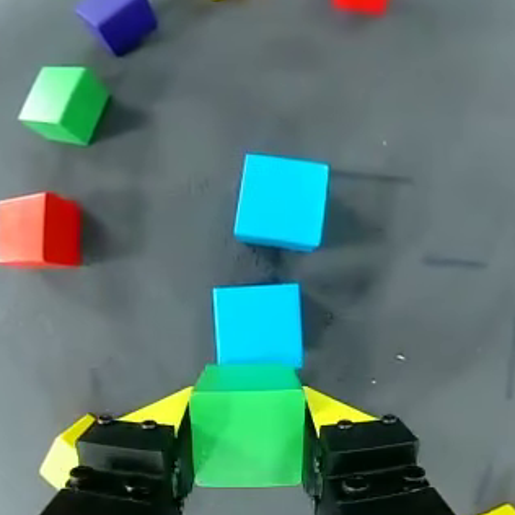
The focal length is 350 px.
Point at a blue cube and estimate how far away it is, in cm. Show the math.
Location: (284, 189)
Edge pixels: (238, 196), (325, 208)
Size in pixels = sqrt((325 - 238)**2 + (208 - 196)**2) = 88 px
True size ~ 3.0 cm
Depth = focal length * true size / size in pixels = 350 * 3.0 / 88 = 11.9 cm
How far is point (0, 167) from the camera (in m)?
0.152
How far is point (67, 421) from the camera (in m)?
0.145
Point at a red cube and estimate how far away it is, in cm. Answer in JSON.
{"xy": [38, 225], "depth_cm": 12.0}
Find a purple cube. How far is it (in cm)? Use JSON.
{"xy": [116, 10], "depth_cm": 12.3}
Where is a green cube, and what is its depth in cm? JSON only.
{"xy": [62, 108], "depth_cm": 12.1}
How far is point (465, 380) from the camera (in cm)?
14.2
